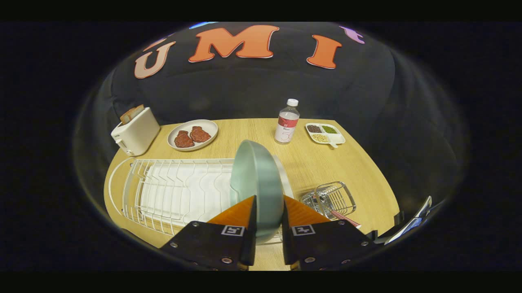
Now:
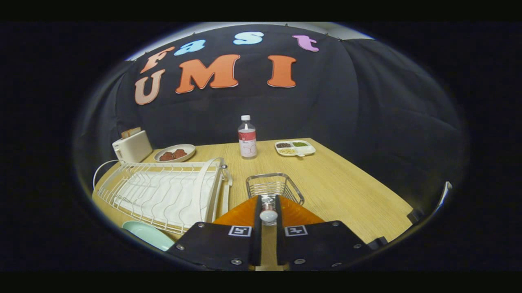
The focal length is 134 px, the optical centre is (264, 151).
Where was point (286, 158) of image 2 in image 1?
[319, 146]
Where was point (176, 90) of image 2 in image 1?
[190, 59]
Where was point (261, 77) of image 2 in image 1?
[300, 53]
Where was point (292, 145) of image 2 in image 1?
[322, 129]
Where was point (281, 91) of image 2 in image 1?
[319, 70]
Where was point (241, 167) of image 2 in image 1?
[277, 153]
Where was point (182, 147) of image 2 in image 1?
[198, 123]
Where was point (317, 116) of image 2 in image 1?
[346, 100]
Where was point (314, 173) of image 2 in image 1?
[344, 169]
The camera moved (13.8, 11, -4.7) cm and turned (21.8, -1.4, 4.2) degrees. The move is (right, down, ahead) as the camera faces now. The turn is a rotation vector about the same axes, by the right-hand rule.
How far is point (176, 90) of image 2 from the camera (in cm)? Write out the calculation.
Same point in image 1: (190, 59)
Lens distortion: too large to triangulate
Estimated depth: about 50.5 cm
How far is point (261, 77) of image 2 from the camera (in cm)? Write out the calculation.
Same point in image 1: (300, 53)
Lens distortion: too large to triangulate
Estimated depth: about 54.3 cm
